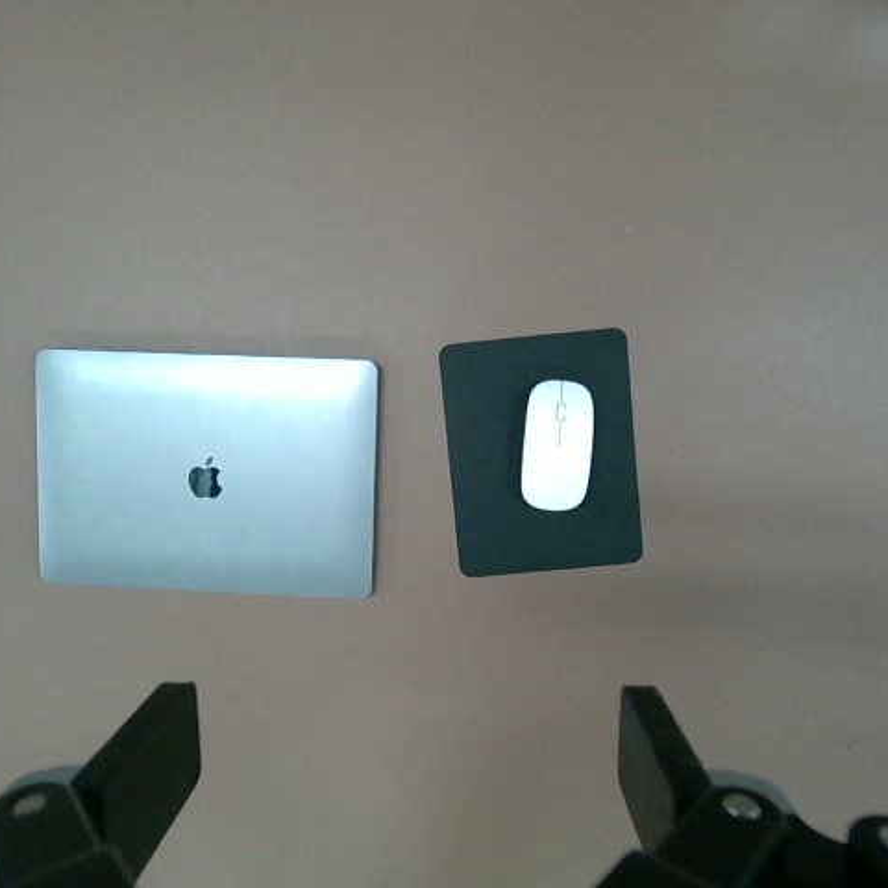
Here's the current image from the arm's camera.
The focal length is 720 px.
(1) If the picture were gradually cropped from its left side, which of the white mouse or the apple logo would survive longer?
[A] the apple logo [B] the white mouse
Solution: [B]
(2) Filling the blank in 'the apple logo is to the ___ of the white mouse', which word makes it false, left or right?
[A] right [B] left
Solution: [A]
